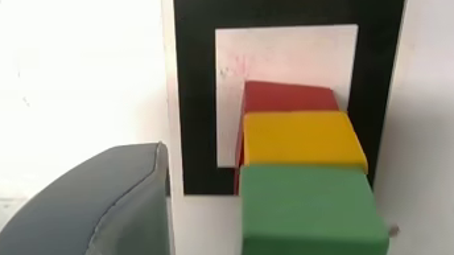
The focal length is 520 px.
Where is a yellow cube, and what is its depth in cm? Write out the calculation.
Pixel: (277, 136)
Endpoints: (245, 134), (358, 142)
Size in pixels = √((358 − 245)² + (142 − 134)²) = 113 px
Actual size ≈ 4.0 cm
Distance = focal length × actual size ÷ size in pixels = 520 × 4.0 ÷ 113 = 18.4 cm
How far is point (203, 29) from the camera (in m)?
0.230
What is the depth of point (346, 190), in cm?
15.9
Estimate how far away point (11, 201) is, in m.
0.296
